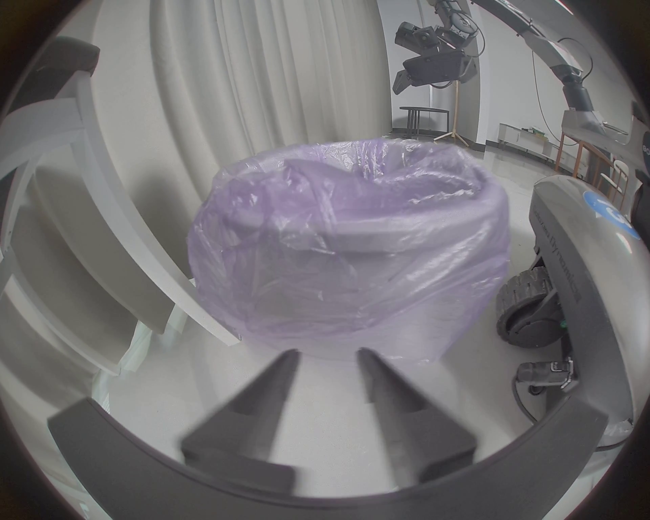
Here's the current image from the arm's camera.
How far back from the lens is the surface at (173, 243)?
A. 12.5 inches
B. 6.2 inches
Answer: A.
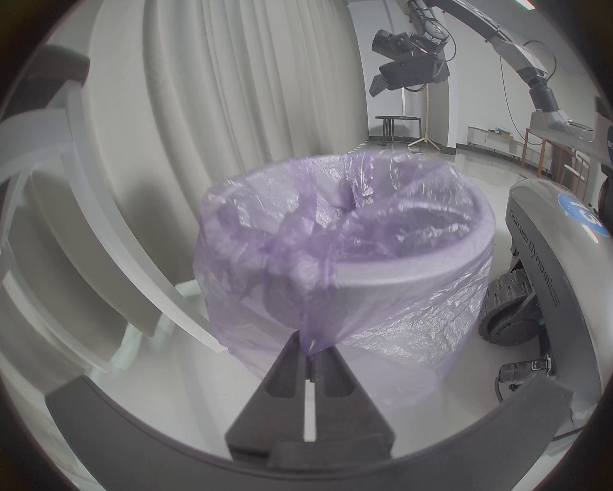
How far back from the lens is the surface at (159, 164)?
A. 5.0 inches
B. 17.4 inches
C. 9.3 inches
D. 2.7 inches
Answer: C.
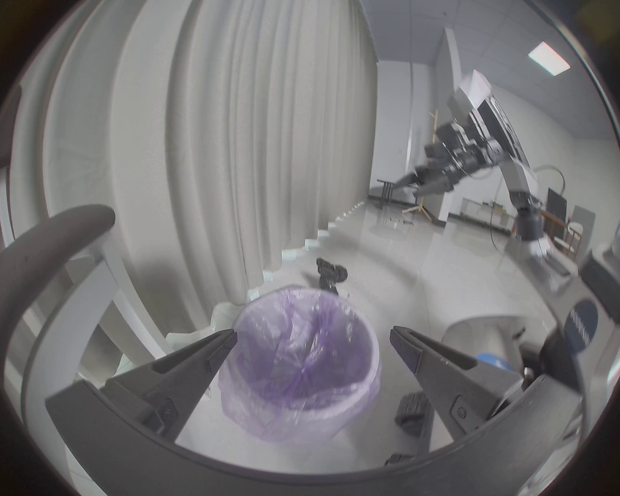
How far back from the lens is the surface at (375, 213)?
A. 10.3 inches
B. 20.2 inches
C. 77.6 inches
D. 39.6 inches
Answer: C.
